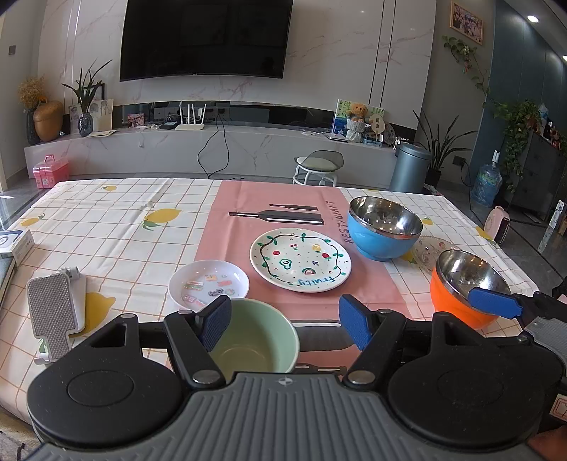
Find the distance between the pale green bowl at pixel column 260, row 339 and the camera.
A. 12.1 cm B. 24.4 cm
B

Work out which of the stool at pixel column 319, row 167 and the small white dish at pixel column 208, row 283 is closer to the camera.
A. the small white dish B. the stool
A

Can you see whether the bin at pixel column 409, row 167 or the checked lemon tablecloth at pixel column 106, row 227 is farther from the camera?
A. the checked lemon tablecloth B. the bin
B

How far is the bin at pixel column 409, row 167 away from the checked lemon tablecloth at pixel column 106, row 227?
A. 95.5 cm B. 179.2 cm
B

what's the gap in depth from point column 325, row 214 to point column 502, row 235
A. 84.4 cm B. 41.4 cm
A

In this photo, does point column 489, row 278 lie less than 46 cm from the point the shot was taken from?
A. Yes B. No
A

